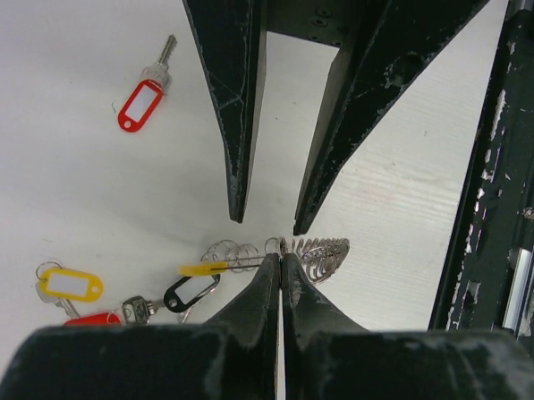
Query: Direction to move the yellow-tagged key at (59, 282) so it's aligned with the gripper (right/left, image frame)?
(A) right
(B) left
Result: A
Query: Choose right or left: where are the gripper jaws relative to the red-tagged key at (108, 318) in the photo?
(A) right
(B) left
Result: A
